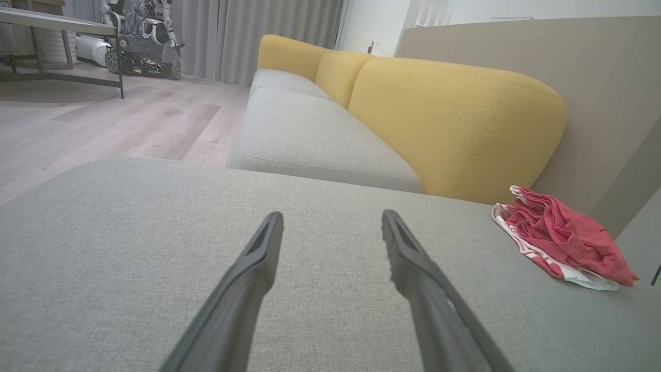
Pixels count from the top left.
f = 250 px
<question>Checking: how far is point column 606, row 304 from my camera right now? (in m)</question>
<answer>about 0.339 m</answer>
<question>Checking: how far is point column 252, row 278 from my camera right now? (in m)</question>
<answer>about 0.074 m</answer>
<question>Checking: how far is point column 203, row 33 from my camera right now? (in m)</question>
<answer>about 3.058 m</answer>
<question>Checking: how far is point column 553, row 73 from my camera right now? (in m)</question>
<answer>about 0.770 m</answer>
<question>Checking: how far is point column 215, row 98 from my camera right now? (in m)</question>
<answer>about 2.425 m</answer>
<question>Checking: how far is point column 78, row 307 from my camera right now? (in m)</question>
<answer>about 0.184 m</answer>
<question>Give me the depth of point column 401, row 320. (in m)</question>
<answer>about 0.240 m</answer>
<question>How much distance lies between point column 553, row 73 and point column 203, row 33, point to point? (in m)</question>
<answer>about 3.624 m</answer>
